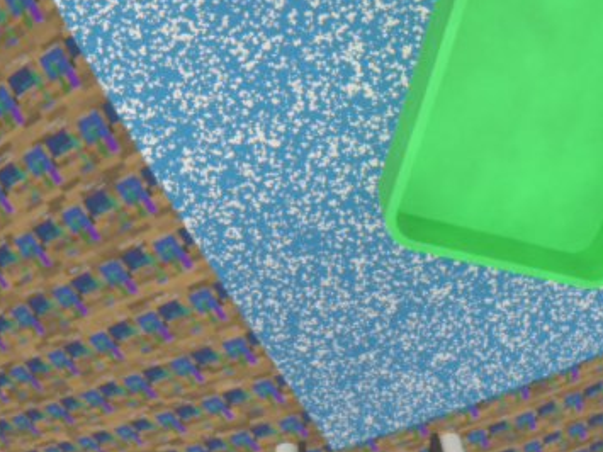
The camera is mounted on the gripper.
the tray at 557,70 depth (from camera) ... 35.7cm.
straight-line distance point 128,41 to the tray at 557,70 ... 30.3cm.
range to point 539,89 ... 36.4cm.
